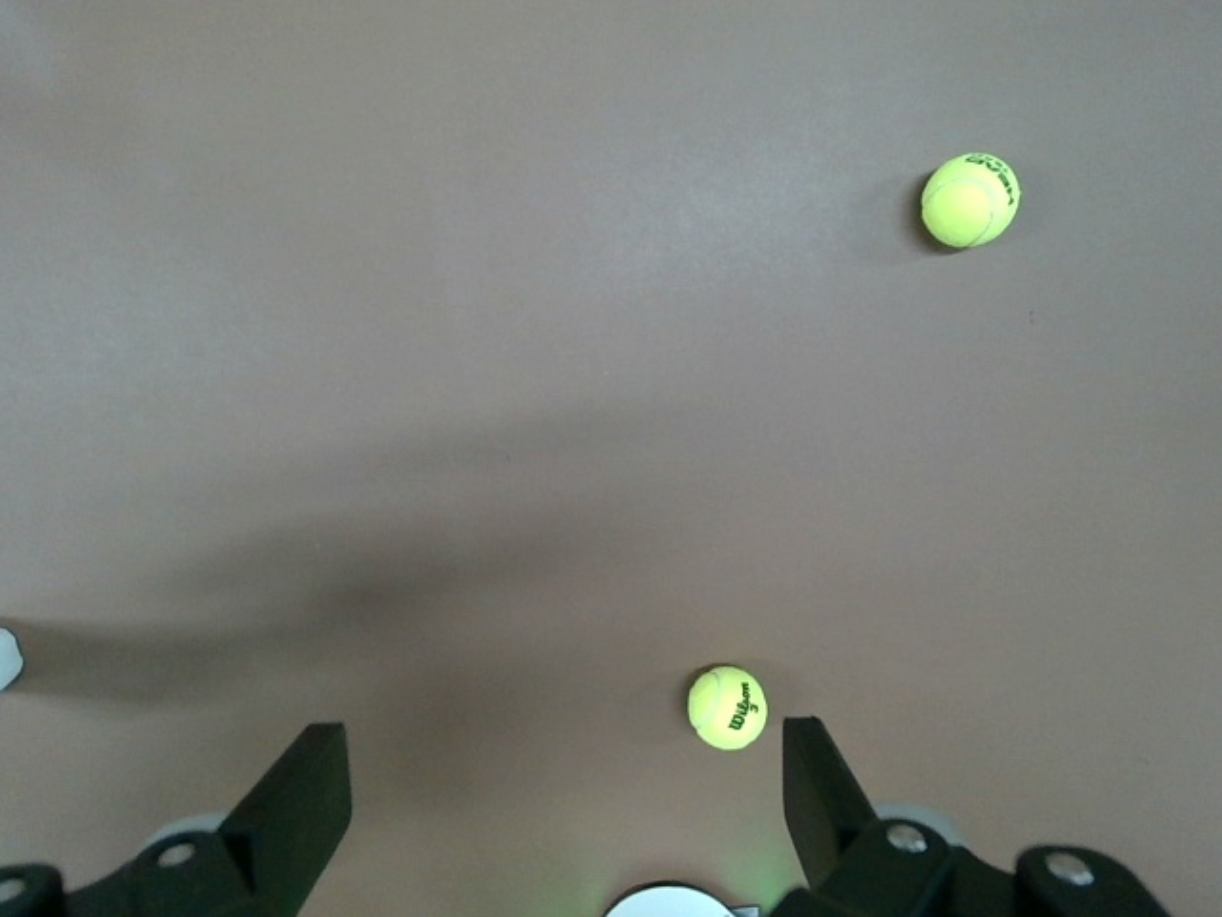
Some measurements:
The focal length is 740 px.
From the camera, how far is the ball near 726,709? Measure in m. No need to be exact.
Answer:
0.61 m.
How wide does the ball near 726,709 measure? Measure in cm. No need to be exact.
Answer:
7 cm.
